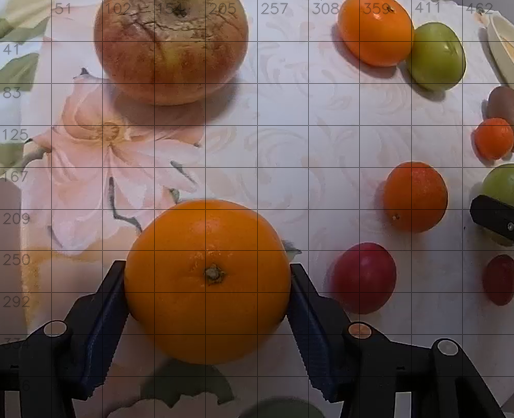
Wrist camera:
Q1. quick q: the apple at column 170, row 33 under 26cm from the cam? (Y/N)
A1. Y.

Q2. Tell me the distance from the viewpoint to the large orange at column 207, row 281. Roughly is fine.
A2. 9cm.

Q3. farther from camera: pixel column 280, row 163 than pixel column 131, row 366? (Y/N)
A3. Y.

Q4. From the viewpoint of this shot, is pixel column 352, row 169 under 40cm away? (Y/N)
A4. Y.

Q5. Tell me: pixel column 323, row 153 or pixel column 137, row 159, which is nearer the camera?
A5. Pixel column 137, row 159.

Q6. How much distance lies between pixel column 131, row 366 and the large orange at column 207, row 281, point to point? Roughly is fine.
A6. 7cm.

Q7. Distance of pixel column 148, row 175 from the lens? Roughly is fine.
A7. 14cm.

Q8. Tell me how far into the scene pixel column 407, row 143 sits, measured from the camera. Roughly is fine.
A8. 19cm.

